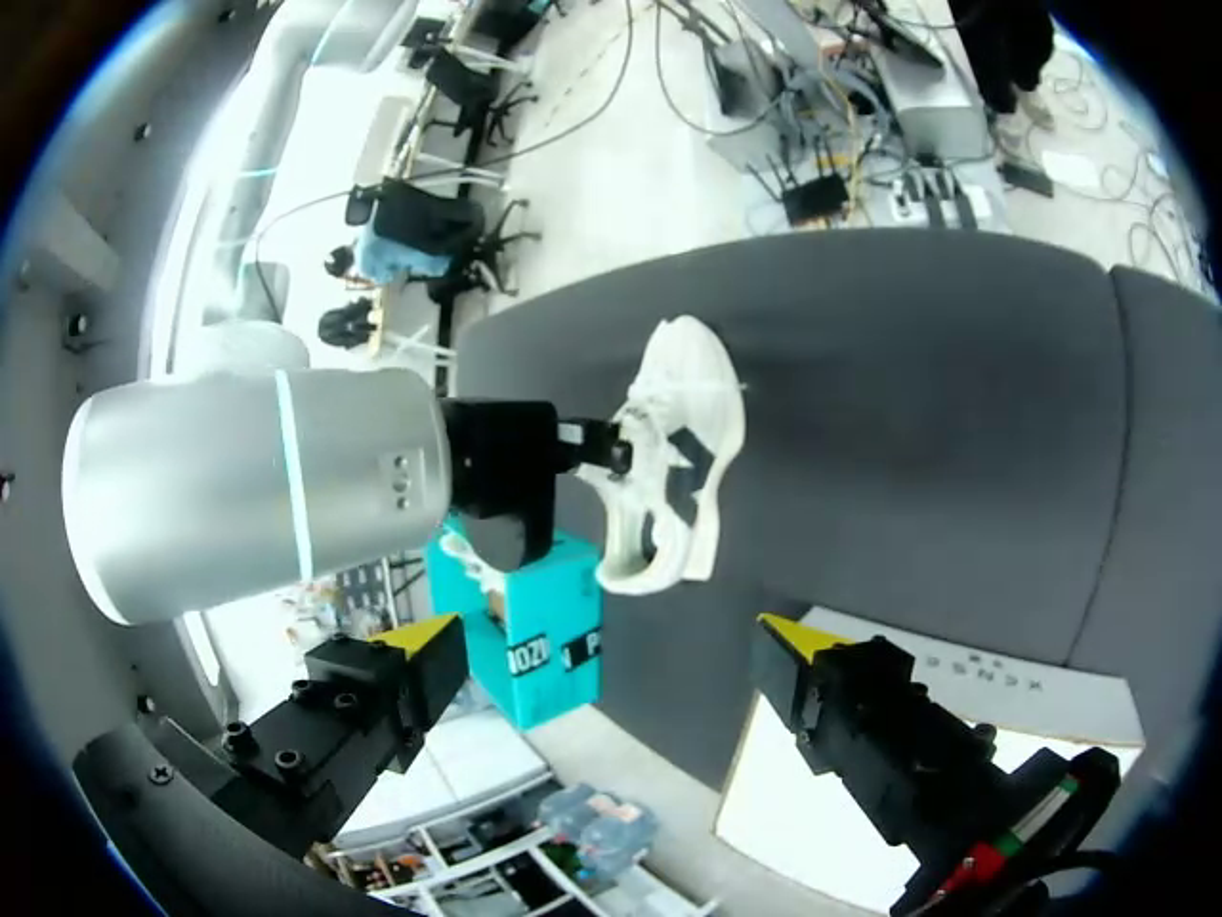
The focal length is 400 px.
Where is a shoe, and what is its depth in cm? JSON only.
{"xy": [680, 419], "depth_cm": 38.2}
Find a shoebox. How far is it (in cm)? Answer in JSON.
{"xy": [531, 619], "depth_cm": 50.3}
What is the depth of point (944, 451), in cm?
24.5
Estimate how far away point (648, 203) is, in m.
1.385
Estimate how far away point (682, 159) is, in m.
1.223
